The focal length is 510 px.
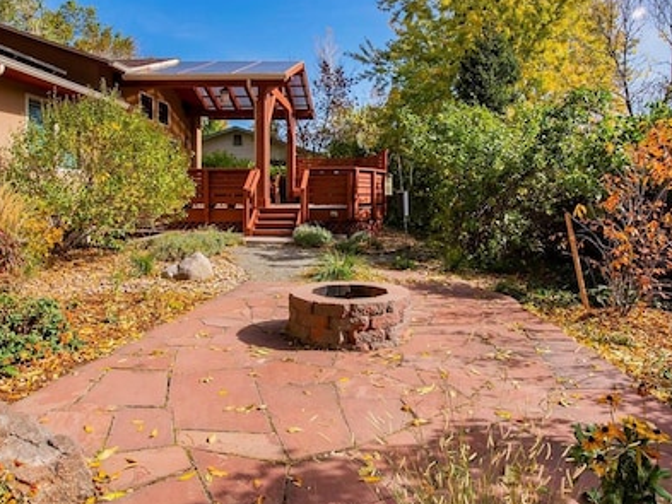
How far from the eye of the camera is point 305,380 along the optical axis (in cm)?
360

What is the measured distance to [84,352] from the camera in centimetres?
425

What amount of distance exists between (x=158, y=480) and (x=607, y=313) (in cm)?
473

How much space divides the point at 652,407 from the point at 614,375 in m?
0.54

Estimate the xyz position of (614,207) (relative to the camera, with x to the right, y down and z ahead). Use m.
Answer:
(2.83, -0.45, 4.94)

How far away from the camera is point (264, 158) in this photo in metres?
11.7

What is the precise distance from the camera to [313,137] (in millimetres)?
24778

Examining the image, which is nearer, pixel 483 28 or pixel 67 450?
pixel 67 450

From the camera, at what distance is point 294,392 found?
340 cm

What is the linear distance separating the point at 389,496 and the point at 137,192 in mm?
7181

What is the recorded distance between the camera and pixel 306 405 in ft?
10.5

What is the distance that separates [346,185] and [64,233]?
5711 millimetres

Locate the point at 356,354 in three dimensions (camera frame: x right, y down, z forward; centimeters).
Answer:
(18, 81, 414)

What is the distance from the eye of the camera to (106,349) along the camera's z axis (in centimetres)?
433

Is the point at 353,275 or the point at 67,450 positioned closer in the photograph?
the point at 67,450

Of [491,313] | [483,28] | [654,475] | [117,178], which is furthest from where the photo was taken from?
[483,28]

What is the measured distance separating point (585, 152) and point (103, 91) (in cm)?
820

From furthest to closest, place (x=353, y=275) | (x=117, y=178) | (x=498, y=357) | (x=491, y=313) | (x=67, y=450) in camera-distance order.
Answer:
1. (x=117, y=178)
2. (x=353, y=275)
3. (x=491, y=313)
4. (x=498, y=357)
5. (x=67, y=450)

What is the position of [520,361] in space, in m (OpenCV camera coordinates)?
(1.44, 0.84, 3.91)

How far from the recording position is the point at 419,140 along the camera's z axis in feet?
28.2

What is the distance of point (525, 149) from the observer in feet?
23.6

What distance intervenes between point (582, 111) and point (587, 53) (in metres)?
11.6

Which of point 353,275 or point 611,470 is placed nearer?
point 611,470
